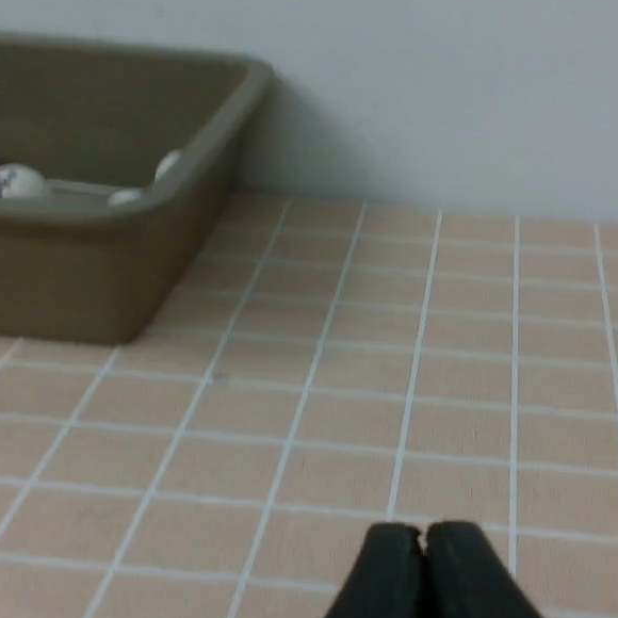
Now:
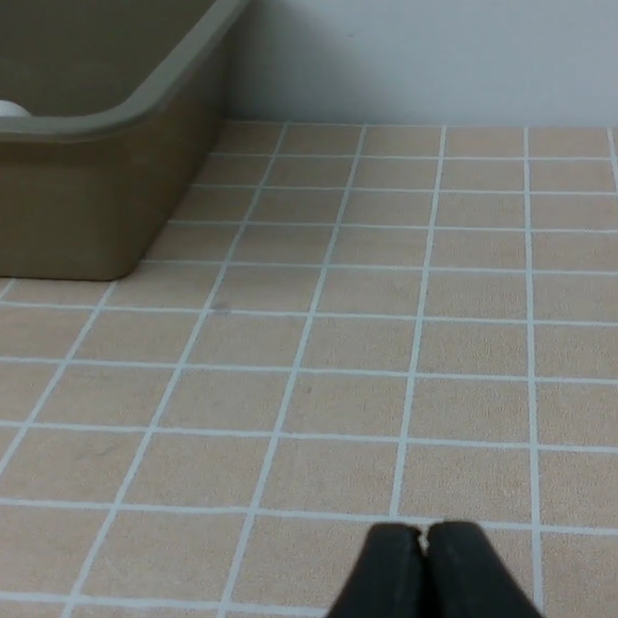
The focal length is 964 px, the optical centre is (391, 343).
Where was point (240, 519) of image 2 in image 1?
[232, 586]
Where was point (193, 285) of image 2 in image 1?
[195, 353]
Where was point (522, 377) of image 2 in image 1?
[505, 461]
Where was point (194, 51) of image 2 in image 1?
[211, 135]
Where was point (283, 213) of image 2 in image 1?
[284, 287]
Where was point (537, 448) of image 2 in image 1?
[516, 530]
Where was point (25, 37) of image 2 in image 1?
[46, 105]
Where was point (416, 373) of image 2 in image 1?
[404, 451]
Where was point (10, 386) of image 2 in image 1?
[15, 443]
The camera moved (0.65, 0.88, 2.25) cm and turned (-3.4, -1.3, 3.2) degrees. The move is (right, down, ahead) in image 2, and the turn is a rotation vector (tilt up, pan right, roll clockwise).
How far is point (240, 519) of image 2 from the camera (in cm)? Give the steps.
Match in image 1: (232, 586)
Lens distortion: small
Without the rotation = (232, 586) rotated by (3.4, 1.3, -3.2) degrees = (268, 533)
Parallax in x = 268 - 240 = 28 px
Pixels from centre = 268 - 391 = -123 px
Depth = (focal length × move right - pixels from centre × move ahead) / parallax = (964 × 0.65 - (-123) × 2.25) / 28 = (626.6 - (-276.75)) / 28 = 903.35 / 28 = 32.3 cm
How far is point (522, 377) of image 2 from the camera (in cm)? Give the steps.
Match in image 1: (505, 461)
Lens distortion: small
Without the rotation = (505, 461) rotated by (3.4, 1.3, -3.2) degrees = (531, 396)
Parallax in y = 396 - 377 = 19 px
Pixels from centre = 396 - 343 = 53 px
Depth = (focal length × move down - pixels from centre × move ahead) / parallax = (964 × 0.88 - 53 × 2.25) / 19 = (848.32 - 119.25) / 19 = 729.07 / 19 = 38.4 cm
